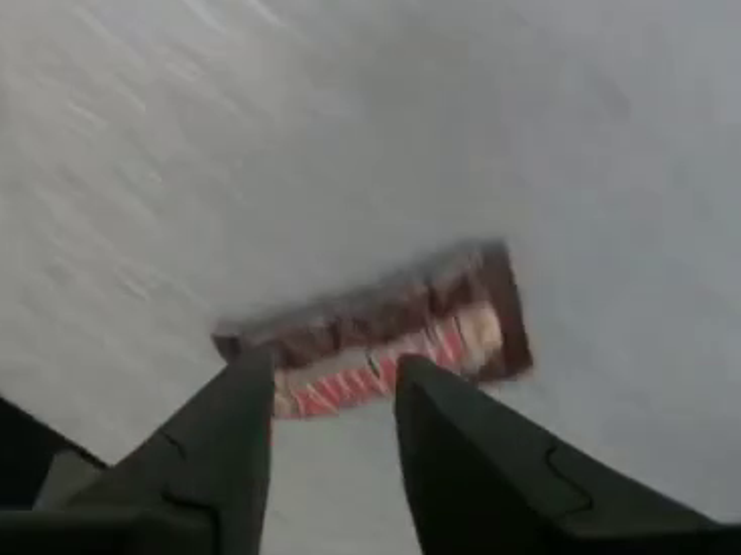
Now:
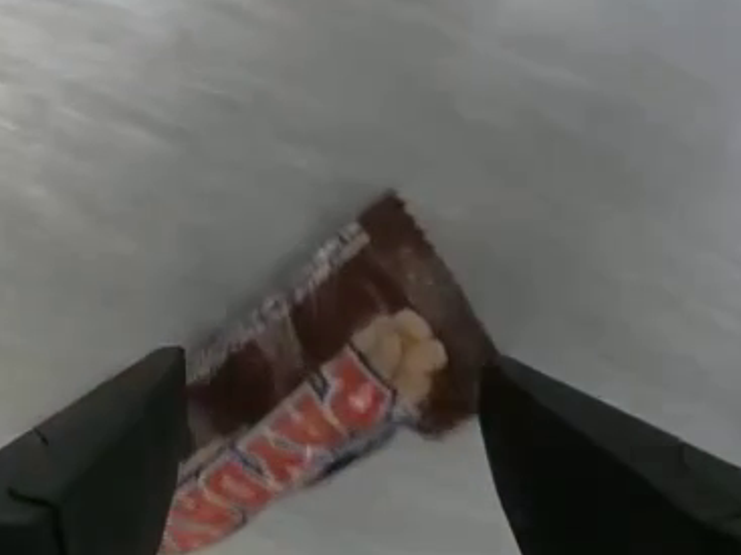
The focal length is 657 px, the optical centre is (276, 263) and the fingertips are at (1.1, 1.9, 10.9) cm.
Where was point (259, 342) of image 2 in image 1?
[405, 304]
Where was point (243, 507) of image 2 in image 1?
[355, 395]
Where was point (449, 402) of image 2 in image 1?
[515, 357]
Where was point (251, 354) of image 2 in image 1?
[401, 306]
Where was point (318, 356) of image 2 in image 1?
[438, 318]
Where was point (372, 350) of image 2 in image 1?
[463, 325]
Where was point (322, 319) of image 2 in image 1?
[443, 302]
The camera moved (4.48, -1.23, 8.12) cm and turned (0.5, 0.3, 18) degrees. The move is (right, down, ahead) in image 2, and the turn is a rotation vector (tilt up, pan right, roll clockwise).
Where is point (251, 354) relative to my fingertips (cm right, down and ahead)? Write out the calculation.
Same point in image 1: (401, 306)
Lens distortion: small
Without the rotation = (401, 306) rotated by (-0.5, -0.3, -18) degrees = (406, 271)
Parallax in x = 406 - 251 = 155 px
Pixels from centre = 406 - 276 = 130 px
Depth = (focal length * move right - pixels from centre * move ahead) / parallax = (657 * 4.48 - 130 * 8.12) / 155 = (2943.36 - 1055.6) / 155 = 1887.76 / 155 = 12.2 cm
Right of the camera = (x - centre x) * depth / focal length = (251 - 276) * 12.2 / 657 = -0.5 cm
Down from the camera = (y - centre y) * depth / focal length = (354 - 263) * 12.2 / 657 = 1.7 cm
From the fingertips = (right, down, depth) - fingertips = (-0.5, 1.7, 12.2) - (1.1, 1.9, 10.9) = (-1.6, -0.2, 1.3) cm
Between the fingers? maybe
